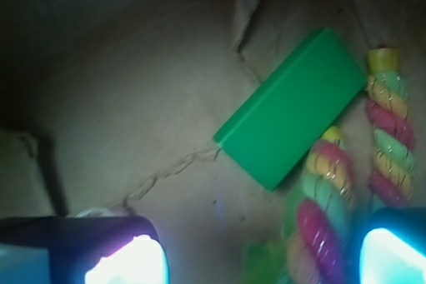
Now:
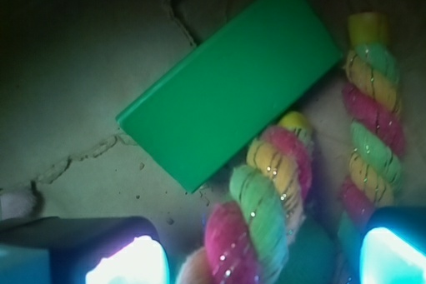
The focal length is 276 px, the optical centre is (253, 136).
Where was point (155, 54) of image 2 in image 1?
[217, 88]
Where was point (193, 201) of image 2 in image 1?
[258, 200]
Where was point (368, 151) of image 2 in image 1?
[390, 149]
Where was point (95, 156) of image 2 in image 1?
[176, 173]
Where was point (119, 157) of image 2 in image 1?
[196, 172]
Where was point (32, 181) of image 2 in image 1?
[124, 199]
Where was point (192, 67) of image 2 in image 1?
[266, 103]
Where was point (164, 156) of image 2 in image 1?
[252, 169]
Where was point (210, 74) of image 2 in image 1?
[279, 106]
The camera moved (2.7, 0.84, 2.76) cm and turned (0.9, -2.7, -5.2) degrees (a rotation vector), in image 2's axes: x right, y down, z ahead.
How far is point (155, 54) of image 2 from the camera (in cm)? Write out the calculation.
Same point in image 1: (217, 88)
Lens distortion: small
Corrected for the turn = (217, 88) rotated by (-0.9, 2.7, 5.2) degrees = (234, 90)
Shift in x = 234 − 155 = 79 px
Pixels from centre = 234 − 253 = -19 px
Depth = (focal length × move right − pixels from centre × move ahead) ÷ shift = (276 × 2.7 − (-19) × 2.76) ÷ 79 = (745.2 − (-52.44)) ÷ 79 = 797.64 ÷ 79 = 10.1 cm
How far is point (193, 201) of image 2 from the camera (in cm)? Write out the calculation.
Same point in image 1: (258, 200)
Lens distortion: small
Corrected for the turn = (258, 200) rotated by (-0.9, 2.7, 5.2) degrees = (265, 205)
Shift in x = 265 − 193 = 72 px
Pixels from centre = 265 − 253 = 12 px
Depth = (focal length × move right − pixels from centre × move ahead) ÷ shift = (276 × 2.7 − 12 × 2.76) ÷ 72 = (745.2 − 33.12) ÷ 72 = 712.08 ÷ 72 = 9.9 cm
